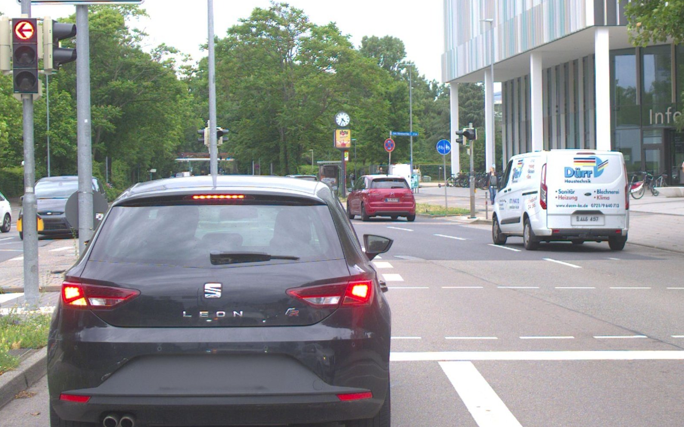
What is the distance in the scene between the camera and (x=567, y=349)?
1220 cm

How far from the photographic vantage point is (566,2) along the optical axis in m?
77.2

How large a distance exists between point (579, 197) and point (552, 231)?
2.85ft

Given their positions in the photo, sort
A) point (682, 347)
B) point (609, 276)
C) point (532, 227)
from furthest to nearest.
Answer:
point (532, 227) → point (609, 276) → point (682, 347)

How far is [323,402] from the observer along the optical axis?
6816 millimetres

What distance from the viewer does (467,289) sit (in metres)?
18.6

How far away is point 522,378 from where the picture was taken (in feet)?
34.8

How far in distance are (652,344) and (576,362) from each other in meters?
1.47

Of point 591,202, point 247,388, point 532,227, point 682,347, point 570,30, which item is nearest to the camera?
point 247,388

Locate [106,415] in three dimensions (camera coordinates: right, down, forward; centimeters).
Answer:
(-111, 95, 692)

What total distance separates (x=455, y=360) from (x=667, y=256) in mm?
16232

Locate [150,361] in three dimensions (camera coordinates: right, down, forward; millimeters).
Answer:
(-887, 682, 6826)

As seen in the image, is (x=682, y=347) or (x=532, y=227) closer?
(x=682, y=347)

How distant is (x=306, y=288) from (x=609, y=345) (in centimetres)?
602

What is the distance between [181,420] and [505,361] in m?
4.99

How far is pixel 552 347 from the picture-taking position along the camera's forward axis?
12.4 m

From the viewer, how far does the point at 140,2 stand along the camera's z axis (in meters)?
20.1

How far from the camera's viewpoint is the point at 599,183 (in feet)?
91.7

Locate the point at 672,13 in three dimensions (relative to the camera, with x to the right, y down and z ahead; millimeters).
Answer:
(5858, -3528, 26128)

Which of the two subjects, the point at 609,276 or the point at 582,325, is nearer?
the point at 582,325

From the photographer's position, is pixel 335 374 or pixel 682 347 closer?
pixel 335 374

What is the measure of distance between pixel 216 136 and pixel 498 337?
37.6 meters

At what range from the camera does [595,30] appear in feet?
239
